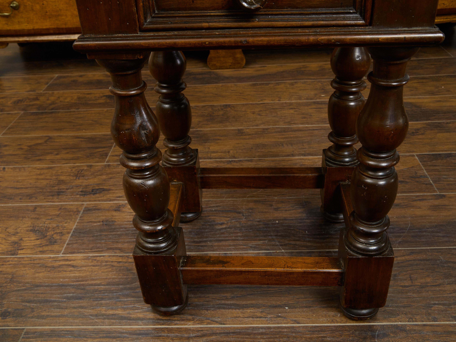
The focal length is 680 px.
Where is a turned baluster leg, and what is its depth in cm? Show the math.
Pixel: (375, 186)
Edge pixels: (359, 317), (391, 47)
Size in the image = sqrt((391 - 359)^2 + (317 - 47)^2) = 272 px
Physical size: about 37.9 cm
Distance from the camera = focal length * physical size / size in the image = 680 * 37.9 / 272 = 94.8 cm
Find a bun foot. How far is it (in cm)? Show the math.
Pixel: (359, 313)
Edge pixels: (342, 311), (376, 314)
Size in the image = sqrt((376 - 342)^2 + (314 - 311)^2) = 34 px
Physical size: about 5.2 cm
Distance from the camera = focal length * physical size / size in the image = 680 * 5.2 / 34 = 104.0 cm
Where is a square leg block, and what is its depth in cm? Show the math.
Pixel: (189, 184)
Edge pixels: (183, 166), (194, 211)
Size in the image = sqrt((194 - 183)^2 + (211 - 166)^2) = 46 px
Physical size: about 8.5 cm
Distance from the camera = focal length * physical size / size in the image = 680 * 8.5 / 46 = 125.7 cm
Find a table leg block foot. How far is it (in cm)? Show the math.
Pixel: (170, 308)
Edge pixels: (153, 311), (188, 303)
Size in the image = sqrt((188 - 153)^2 + (311 - 303)^2) = 36 px
Physical size: about 5.5 cm
Distance from the camera = focal length * physical size / size in the image = 680 * 5.5 / 36 = 103.9 cm
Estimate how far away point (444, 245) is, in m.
1.160
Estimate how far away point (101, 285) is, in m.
1.123
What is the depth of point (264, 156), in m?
1.465
